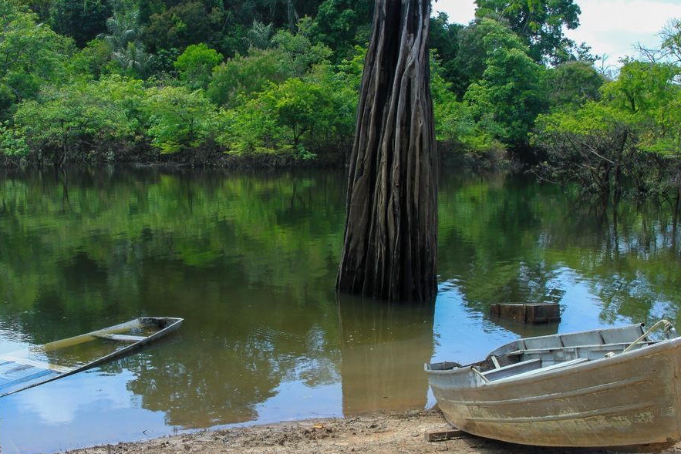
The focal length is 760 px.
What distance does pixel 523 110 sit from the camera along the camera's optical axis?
55.2m

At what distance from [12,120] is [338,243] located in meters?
38.2

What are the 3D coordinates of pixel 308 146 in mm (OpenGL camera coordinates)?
(-2185, 5531, -51989)

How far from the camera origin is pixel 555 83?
180 feet

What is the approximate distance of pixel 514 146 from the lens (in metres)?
58.0

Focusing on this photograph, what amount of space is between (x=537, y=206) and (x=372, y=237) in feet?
65.6

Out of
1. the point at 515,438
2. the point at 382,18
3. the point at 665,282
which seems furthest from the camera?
the point at 665,282

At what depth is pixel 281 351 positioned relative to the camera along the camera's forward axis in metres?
11.8

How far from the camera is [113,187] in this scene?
123 feet

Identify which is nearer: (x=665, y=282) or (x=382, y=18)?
(x=382, y=18)

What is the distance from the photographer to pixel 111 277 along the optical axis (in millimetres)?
16977

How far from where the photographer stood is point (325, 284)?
16.5 meters

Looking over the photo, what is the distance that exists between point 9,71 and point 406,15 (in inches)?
1792

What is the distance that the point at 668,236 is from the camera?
2503 centimetres

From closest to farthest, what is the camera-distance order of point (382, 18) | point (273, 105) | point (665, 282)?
point (382, 18) < point (665, 282) < point (273, 105)

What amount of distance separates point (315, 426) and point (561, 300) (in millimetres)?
8476

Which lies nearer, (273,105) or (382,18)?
(382,18)

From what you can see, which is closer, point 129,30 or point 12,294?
point 12,294

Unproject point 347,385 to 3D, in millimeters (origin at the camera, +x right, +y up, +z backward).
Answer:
(93, -2187, -10422)

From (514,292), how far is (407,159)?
3.99m

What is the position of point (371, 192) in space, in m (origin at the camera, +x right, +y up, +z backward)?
(0.61, 0.68, -15.09)

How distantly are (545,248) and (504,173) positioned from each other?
34183mm

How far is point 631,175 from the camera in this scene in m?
34.8
